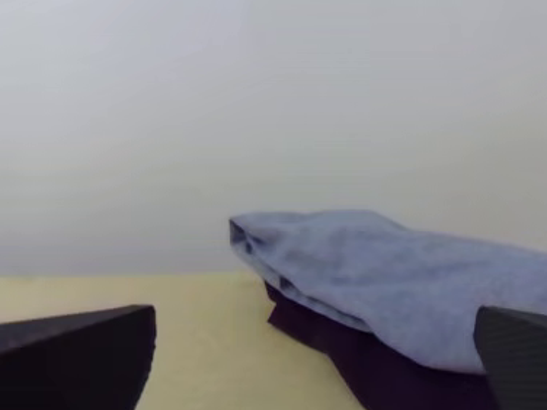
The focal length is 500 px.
I want to know how far the surface at (41, 386) is from the surface at (543, 12). Report lengths in m. Reply in plain English.
roughly 0.71 meters

I want to know how far the surface at (438, 157) is from the surface at (400, 258). Report lengths in m. Reply in plain English.
roughly 0.30 meters

I want to know how far the surface at (362, 343) is from the surface at (128, 71). Report lengths in m. Reply in plain English.
roughly 0.46 meters

Along the optical axis, what's the offset from the surface at (400, 258) to the surface at (128, 71)? Report lengths in m. Reply in plain English.
Around 0.24 meters, I think.

In this picture, how far from the camera is the surface at (543, 12)? Report lengths in m. Reply in plain English.
0.58 meters.

What's the distance to the surface at (41, 386) from the camera position? Report lengths in m. Reply in plain English.
Roughly 0.06 meters.

distance from camera to the surface at (362, 343)? Report lengths in m. Reply in plain English.
About 0.33 meters from the camera.

Let me know the depth of the surface at (277, 85). Report lengths in m. Reply in plain English.
0.61 meters.

